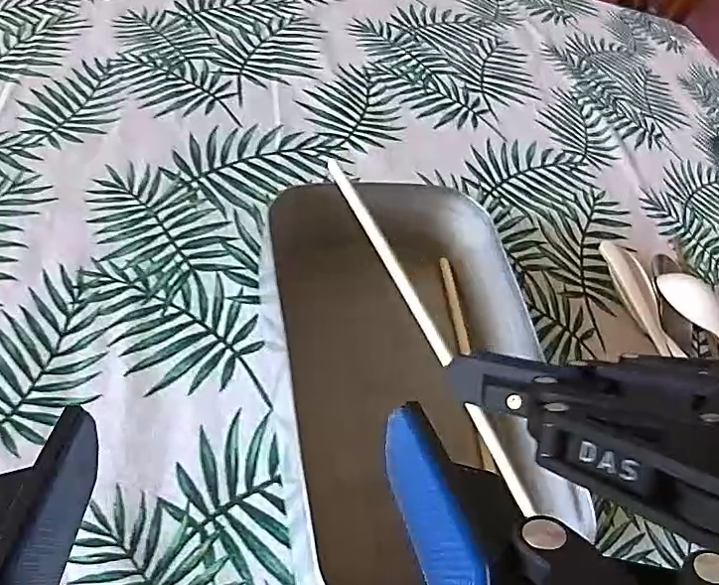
The z-distance from the camera to pixel <356, 15> is 53.5 cm.
Pixel <2, 547> has a depth from the camera of 7.4 cm.
In this image, the depth of pixel <238, 83> is roughly 43.3 cm.
Going straight from pixel <198, 525> to pixel <544, 288> covers 25.2 cm.
Of the two, pixel <89, 553> and pixel <353, 516>, the farther is pixel <353, 516>.
